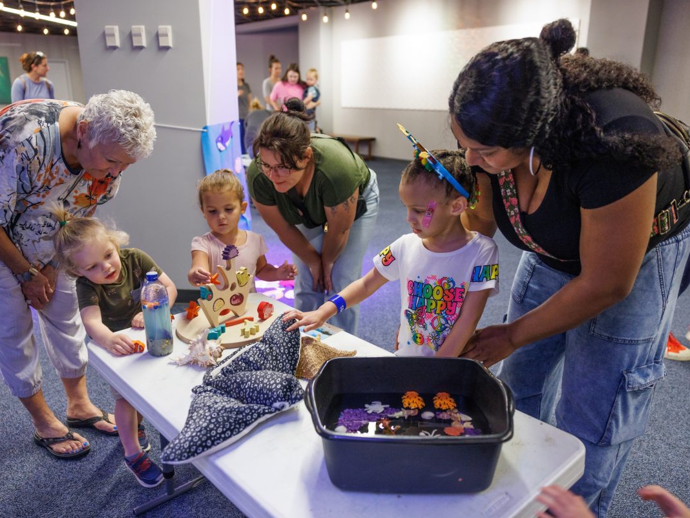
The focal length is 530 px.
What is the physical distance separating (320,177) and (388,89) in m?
7.80

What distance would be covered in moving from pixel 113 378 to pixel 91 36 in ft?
7.81

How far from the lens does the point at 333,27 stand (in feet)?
33.2

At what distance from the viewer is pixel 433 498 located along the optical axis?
0.85 meters

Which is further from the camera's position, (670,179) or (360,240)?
(360,240)

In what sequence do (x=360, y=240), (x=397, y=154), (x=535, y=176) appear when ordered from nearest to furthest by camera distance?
(x=535, y=176), (x=360, y=240), (x=397, y=154)

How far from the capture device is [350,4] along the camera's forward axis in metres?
9.48

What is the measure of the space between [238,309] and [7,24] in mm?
13751

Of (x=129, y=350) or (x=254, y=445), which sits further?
(x=129, y=350)

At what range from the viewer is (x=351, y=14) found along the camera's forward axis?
377 inches

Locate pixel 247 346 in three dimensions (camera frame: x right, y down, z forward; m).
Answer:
(-0.23, 0.21, 1.28)

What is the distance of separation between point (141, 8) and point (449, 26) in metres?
6.10

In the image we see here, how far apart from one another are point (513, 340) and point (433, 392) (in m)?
0.23

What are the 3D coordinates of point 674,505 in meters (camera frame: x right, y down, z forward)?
(0.55, 0.41, 0.89)

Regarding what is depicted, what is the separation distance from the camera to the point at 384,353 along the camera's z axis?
54.5 inches

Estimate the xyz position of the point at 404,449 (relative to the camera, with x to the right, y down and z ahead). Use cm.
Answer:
(9, 29, 80)

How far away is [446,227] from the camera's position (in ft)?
4.56

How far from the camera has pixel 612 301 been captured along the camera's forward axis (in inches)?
41.6

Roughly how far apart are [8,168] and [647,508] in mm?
2164

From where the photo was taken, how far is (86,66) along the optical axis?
2990 mm

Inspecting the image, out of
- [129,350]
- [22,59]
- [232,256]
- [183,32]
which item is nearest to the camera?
[129,350]

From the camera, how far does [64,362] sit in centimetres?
200

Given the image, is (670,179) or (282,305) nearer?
(670,179)
